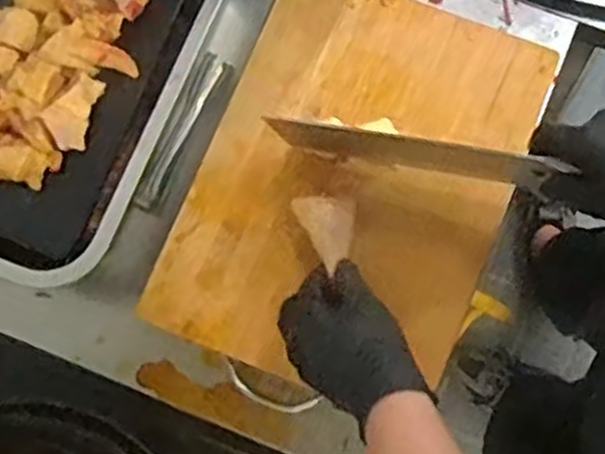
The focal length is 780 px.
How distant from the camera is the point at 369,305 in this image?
59.2 cm

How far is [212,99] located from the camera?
27.90 inches

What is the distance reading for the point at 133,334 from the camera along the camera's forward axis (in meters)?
0.686

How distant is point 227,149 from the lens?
2.217 feet

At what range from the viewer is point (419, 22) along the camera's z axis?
26.47 inches

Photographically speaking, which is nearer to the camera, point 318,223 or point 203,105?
point 318,223

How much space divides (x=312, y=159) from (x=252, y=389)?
199mm

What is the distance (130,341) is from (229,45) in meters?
0.278

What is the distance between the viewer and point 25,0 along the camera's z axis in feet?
2.236

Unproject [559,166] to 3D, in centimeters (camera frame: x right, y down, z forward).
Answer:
(17.8, -4.2, 51.9)

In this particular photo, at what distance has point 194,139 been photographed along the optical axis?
707 mm

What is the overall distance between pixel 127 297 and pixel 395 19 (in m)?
0.336

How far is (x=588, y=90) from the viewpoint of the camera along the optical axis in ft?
4.654

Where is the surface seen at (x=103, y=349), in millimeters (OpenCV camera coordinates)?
(-164, 103, 682)

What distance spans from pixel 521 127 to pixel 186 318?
0.328m

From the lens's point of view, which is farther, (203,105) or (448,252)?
(203,105)

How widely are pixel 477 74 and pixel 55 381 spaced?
0.475 meters

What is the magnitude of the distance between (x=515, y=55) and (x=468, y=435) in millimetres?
846

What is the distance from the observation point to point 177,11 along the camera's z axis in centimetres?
68.3

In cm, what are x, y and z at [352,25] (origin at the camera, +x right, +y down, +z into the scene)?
(4.5, -17.6, 67.9)
